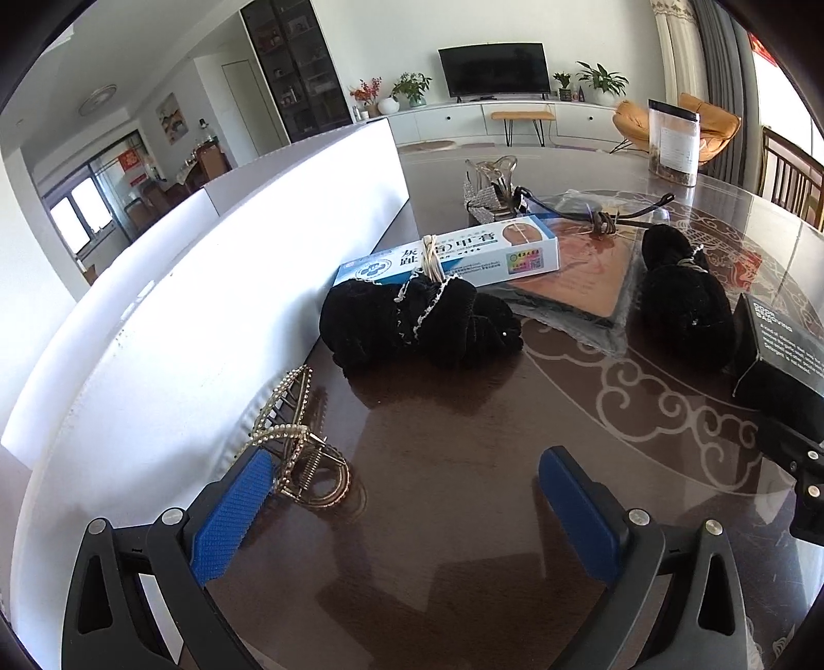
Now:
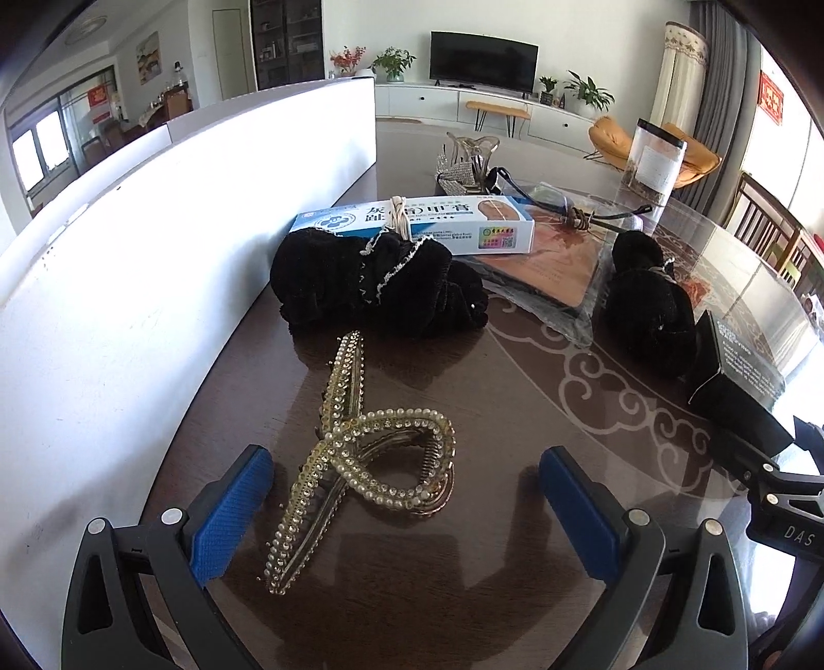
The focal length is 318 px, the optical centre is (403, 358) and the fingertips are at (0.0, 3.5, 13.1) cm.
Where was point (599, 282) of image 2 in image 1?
[633, 285]
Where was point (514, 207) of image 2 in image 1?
[537, 226]
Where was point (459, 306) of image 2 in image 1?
[490, 336]
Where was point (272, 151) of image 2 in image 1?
[306, 213]
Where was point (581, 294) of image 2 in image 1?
[613, 301]
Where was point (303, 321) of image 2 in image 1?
[353, 365]
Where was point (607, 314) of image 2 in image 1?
[642, 317]
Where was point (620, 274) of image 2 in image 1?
[651, 273]
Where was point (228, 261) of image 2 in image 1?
[281, 318]
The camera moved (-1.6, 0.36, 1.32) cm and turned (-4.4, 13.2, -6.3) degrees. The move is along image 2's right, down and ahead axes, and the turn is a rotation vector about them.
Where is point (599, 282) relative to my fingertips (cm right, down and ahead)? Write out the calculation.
In image 1: (633, 285)
Lens distortion: too large to triangulate
Depth ≈ 17.1 cm
Right of the camera ≈ 12.6 cm
Down from the camera ≈ -4.8 cm
From the fingertips = (right, down, depth) - fingertips = (12.6, -4.8, 17.1) - (0.0, 3.5, 13.1) = (12.6, -8.3, 4.0) cm
Between the fingers? no
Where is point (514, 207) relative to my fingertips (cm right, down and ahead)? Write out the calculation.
In image 1: (537, 226)
Lens distortion: too large to triangulate
Depth ≈ 17.2 cm
Right of the camera ≈ 6.9 cm
Down from the camera ≈ -9.3 cm
From the fingertips = (right, down, depth) - fingertips = (6.9, -9.3, 17.2) - (0.0, 3.5, 13.1) = (6.9, -12.8, 4.1) cm
Between the fingers? no
